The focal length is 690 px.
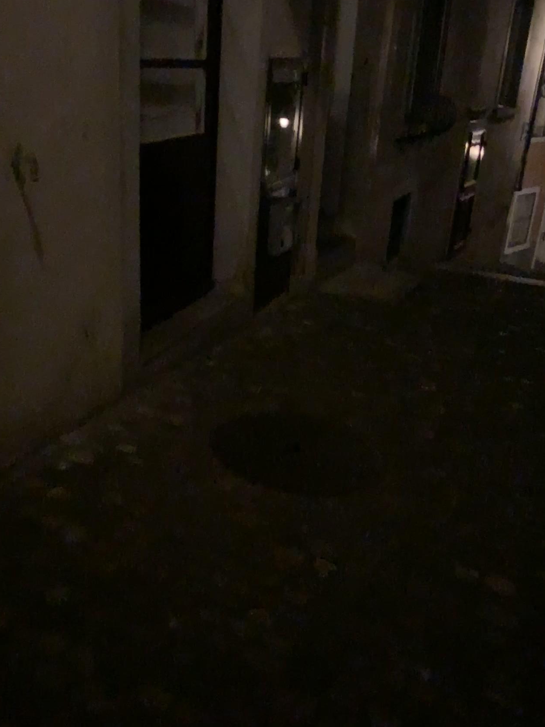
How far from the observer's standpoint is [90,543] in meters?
2.05

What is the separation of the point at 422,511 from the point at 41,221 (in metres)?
1.64

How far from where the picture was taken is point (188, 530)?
218 cm

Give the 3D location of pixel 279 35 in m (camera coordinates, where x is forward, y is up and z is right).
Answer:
(3.88, 1.87, 0.04)

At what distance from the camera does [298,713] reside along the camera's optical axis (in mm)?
1575

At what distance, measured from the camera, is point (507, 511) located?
2.52m

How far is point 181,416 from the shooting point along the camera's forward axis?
9.63 feet

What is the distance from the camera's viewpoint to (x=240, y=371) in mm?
3518

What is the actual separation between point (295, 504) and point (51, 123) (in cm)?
151

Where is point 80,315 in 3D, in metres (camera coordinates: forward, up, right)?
(2.61, 0.18, -0.73)

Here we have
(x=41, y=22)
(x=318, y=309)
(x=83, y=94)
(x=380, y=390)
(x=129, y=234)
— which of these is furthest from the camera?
(x=318, y=309)

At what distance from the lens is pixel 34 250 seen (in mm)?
2263

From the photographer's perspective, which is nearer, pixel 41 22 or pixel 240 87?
pixel 41 22

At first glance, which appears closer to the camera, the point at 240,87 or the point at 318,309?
the point at 240,87

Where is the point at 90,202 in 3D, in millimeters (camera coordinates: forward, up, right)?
(2512, 593, -669)

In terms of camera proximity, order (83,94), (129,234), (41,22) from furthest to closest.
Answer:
(129,234)
(83,94)
(41,22)

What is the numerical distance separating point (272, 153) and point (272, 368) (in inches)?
58.3

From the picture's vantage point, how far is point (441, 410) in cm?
337

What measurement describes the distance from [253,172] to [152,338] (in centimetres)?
112

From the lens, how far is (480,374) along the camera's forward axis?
3.92 meters

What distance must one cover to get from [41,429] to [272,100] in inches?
101

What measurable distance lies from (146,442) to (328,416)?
2.92ft
